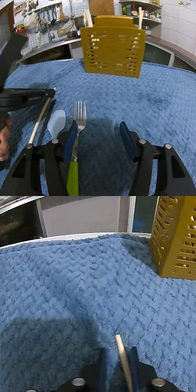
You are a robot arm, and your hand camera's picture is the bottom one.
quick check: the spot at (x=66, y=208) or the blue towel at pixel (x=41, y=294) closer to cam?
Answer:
the blue towel at pixel (x=41, y=294)
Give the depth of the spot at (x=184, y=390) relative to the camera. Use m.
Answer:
about 0.095 meters
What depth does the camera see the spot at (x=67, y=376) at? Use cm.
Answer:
about 11.1 centimeters
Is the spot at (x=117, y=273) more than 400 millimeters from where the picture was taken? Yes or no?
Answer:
no
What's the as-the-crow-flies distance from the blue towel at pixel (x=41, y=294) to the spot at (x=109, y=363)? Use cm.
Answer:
about 10.5 centimeters
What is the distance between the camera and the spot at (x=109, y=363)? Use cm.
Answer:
about 11.7 centimeters
